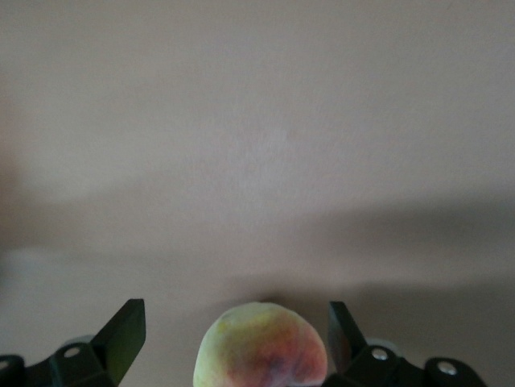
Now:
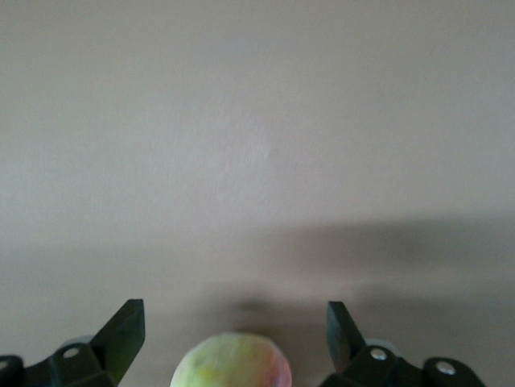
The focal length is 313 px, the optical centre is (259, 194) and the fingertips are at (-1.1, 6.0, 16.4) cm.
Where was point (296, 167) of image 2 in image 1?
[315, 146]
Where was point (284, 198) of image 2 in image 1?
[306, 179]
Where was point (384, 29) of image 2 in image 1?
out of view
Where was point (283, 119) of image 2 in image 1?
[298, 99]
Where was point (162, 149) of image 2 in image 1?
[183, 142]
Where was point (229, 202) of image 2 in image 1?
[252, 188]
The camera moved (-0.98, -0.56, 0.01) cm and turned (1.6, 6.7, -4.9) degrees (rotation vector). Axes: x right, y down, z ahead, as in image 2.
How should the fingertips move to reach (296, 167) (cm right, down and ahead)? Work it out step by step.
In image 1: (315, 146)
Lens distortion: small
With the camera's turn undone = (315, 146) rotated by (-1.6, -6.7, 4.9) degrees = (281, 159)
Disparity in x = 281 - 296 = -15 px
Pixels from centre = 281 - 259 = 22 px
Depth = (focal length · move right - pixels from centre · move ahead) / disparity = (313 · (-0.98) - 22 · 0.01) / (-15) = (-306.74 - 0.22) / (-15) = -306.96 / (-15) = 20.5 cm
Right of the camera = (x - centre x) · depth / focal length = (296 - 259) · 20.5 / 313 = 2.4 cm
Down from the camera = (y - centre y) · depth / focal length = (167 - 194) · 20.5 / 313 = -1.8 cm
Offset = (right, down, depth) - fingertips = (2.4, -1.8, 20.5) - (-1.1, 6.0, 16.4) = (3.5, -7.8, 4.1) cm
Between the fingers? no
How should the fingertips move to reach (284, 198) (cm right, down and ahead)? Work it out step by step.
In image 1: (306, 179)
Lens distortion: small
With the camera's turn undone = (306, 179) rotated by (-1.6, -6.7, 4.9) degrees = (270, 190)
Disparity in x = 270 - 284 = -14 px
Pixels from centre = 270 - 259 = 11 px
Depth = (focal length · move right - pixels from centre · move ahead) / disparity = (313 · (-0.98) - 11 · 0.01) / (-14) = (-306.74 - 0.11) / (-14) = -306.85 / (-14) = 21.9 cm
Right of the camera = (x - centre x) · depth / focal length = (284 - 259) · 21.9 / 313 = 1.7 cm
Down from the camera = (y - centre y) · depth / focal length = (198 - 194) · 21.9 / 313 = 0.3 cm
Offset = (right, down, depth) - fingertips = (1.7, 0.3, 21.9) - (-1.1, 6.0, 16.4) = (2.8, -5.7, 5.5) cm
Between the fingers? no
